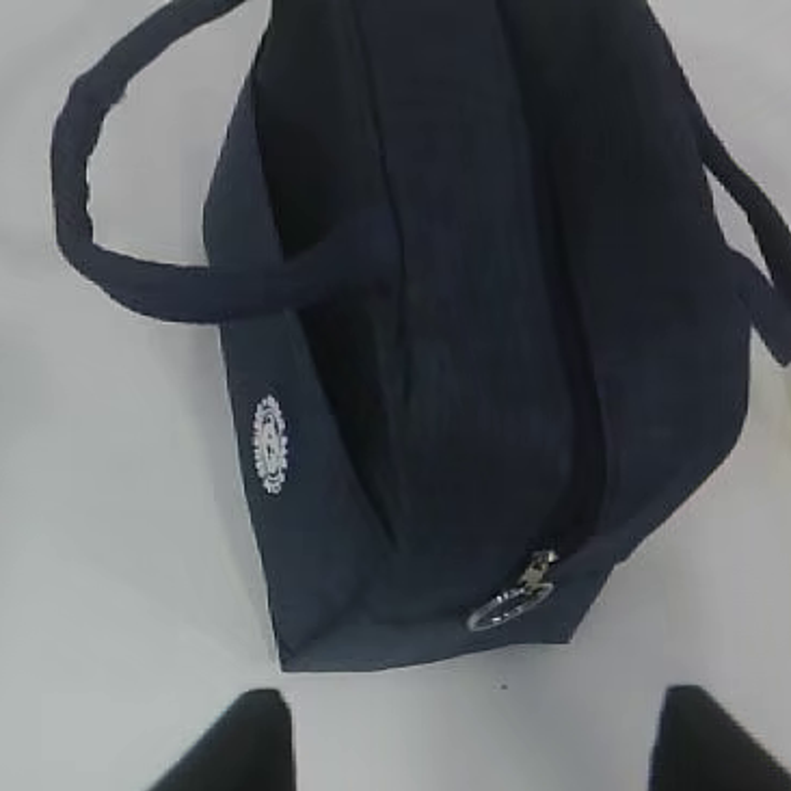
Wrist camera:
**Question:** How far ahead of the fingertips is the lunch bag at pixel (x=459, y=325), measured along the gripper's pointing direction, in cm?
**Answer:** 18.3 centimetres more.

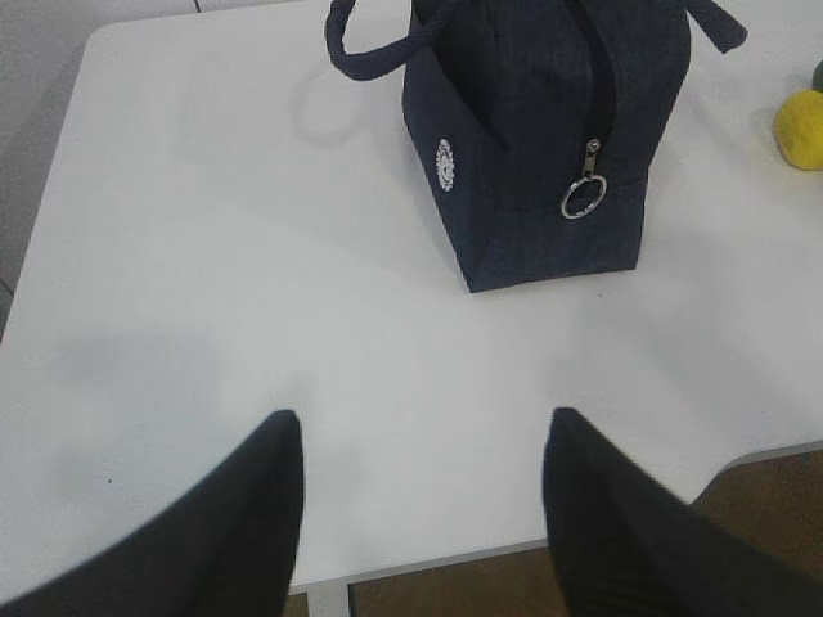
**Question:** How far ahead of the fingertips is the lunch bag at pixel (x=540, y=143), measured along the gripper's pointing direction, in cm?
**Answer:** 26.1 centimetres more.

